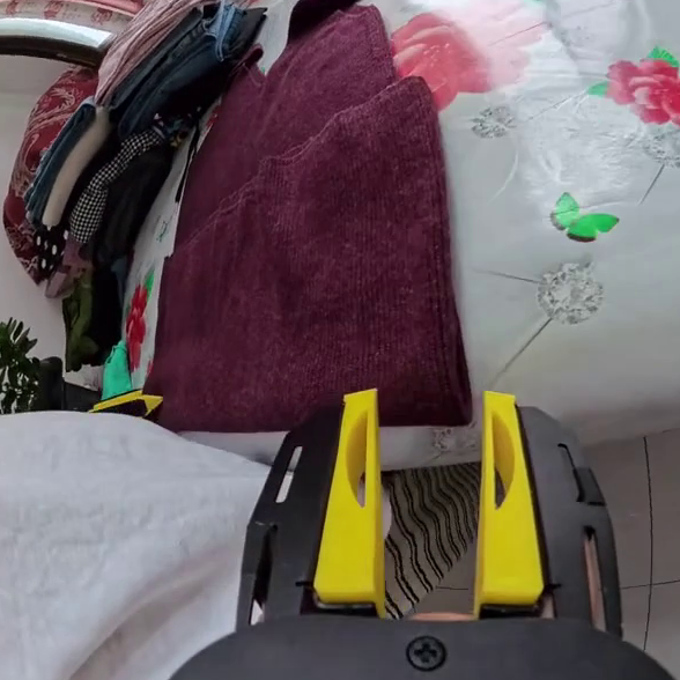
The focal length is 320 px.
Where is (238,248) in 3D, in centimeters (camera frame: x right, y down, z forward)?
(-16.3, -14.7, 51.2)

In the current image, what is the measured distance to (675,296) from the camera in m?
0.148

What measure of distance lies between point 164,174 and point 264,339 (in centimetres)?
108.4

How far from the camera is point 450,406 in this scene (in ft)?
0.796

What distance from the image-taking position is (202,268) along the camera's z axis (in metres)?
0.601

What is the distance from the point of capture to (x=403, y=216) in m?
0.298

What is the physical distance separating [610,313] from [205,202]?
73.9cm

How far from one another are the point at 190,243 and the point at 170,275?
10.5 cm

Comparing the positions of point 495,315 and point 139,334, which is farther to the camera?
point 139,334

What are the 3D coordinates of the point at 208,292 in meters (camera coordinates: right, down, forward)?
(-0.232, -0.088, 0.566)

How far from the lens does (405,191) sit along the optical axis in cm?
30.1

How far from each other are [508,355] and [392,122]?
28.8 cm

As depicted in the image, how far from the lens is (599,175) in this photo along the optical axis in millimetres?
195

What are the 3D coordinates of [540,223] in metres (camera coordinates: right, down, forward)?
(0.155, -0.102, 0.225)

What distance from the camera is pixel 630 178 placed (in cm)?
17.6

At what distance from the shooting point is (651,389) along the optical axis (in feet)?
0.534

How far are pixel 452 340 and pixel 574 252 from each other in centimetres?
12.0

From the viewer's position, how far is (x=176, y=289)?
68.7cm

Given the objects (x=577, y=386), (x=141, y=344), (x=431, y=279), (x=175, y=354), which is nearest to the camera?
(x=577, y=386)

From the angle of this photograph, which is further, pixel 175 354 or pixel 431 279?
pixel 175 354

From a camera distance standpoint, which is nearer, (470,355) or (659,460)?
(470,355)

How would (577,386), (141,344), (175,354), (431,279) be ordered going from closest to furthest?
(577,386) → (431,279) → (175,354) → (141,344)

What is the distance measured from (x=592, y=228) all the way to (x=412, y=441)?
0.238m
